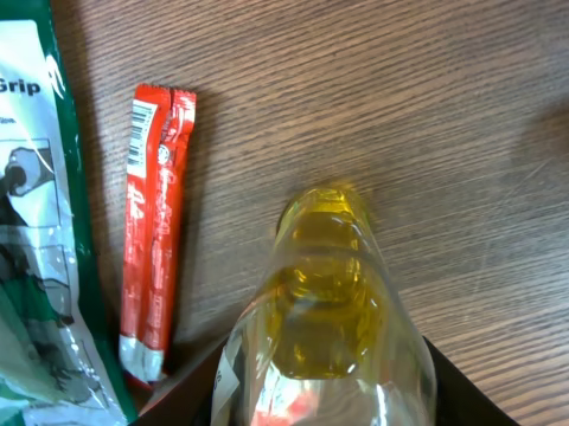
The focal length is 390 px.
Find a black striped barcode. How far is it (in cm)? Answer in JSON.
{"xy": [144, 110], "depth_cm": 16.9}
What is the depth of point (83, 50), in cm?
17.0
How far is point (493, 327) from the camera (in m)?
0.203
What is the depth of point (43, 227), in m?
0.169
